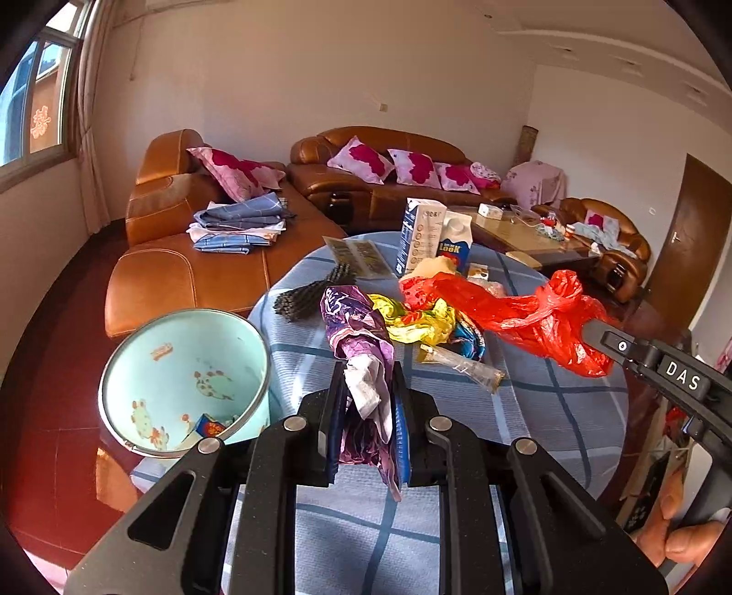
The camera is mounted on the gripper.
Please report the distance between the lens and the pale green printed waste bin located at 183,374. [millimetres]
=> about 362 mm
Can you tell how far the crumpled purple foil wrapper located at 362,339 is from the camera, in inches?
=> about 4.7 in
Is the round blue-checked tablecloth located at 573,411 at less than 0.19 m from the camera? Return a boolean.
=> false
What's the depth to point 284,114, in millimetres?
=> about 2132 mm
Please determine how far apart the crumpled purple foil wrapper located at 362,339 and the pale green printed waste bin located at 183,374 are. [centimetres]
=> about 38.5 cm
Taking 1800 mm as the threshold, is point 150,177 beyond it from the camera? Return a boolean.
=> false
